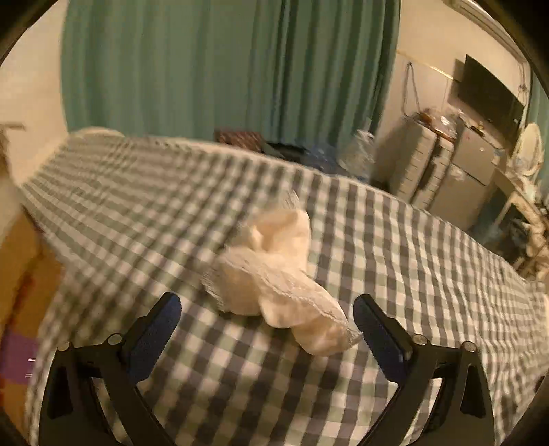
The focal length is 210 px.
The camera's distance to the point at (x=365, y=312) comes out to 8.9cm.
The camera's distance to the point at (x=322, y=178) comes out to 19.4cm.
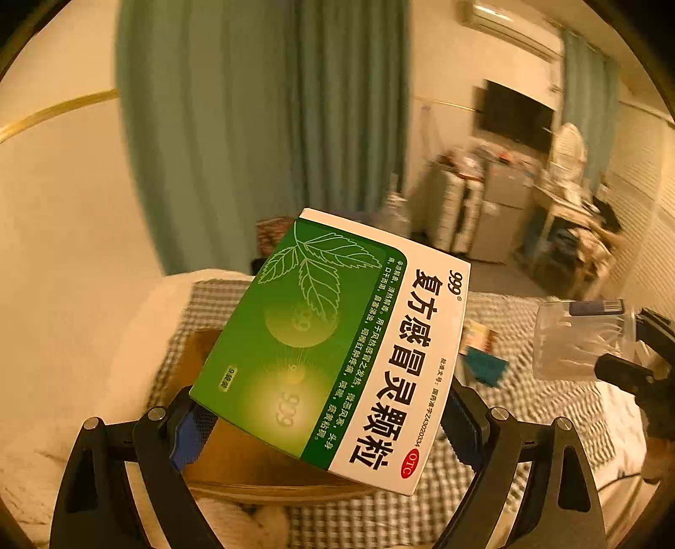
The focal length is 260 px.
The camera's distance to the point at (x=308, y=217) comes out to 10.2cm.
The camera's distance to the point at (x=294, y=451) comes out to 6.3cm.
